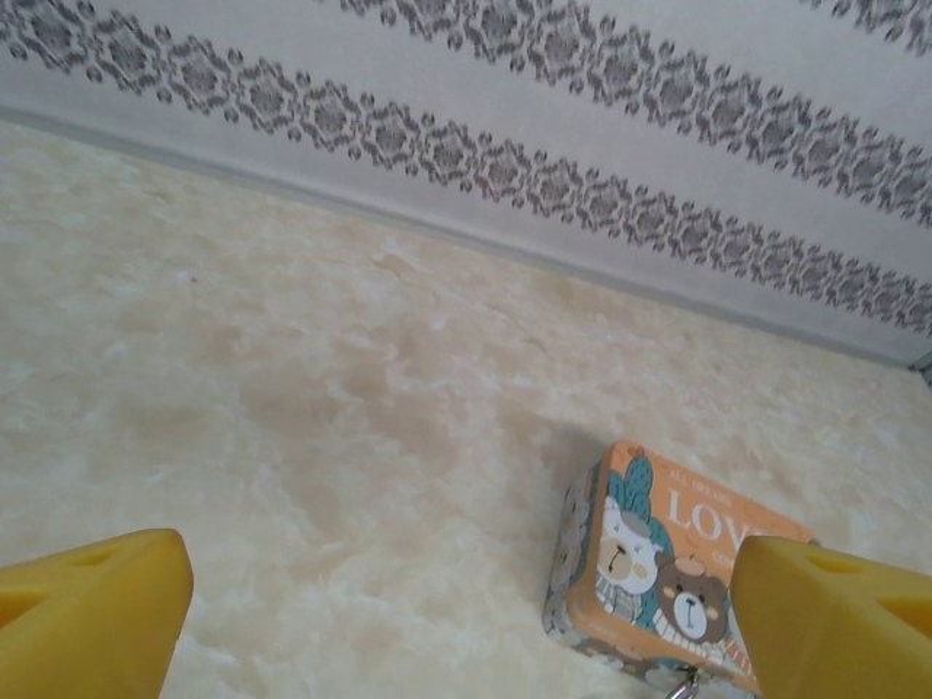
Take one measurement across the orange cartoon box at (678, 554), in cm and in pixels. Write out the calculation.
Actual size ≈ 14.3 cm
Endpoints: (626, 672), (711, 481)
Size in the image = √((711 − 626)² + (672 − 481)²) = 209 px
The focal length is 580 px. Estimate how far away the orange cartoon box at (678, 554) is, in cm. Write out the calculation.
Distance from the camera = focal length × actual size / size in the image = 580 × 14.3 / 209 = 39.7 cm
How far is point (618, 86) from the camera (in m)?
0.533
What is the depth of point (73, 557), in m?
0.081
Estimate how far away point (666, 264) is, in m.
0.687
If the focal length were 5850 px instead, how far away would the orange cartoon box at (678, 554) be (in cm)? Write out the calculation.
Distance from the camera = focal length × actual size / size in the image = 5850 × 14.3 / 209 = 400.3 cm
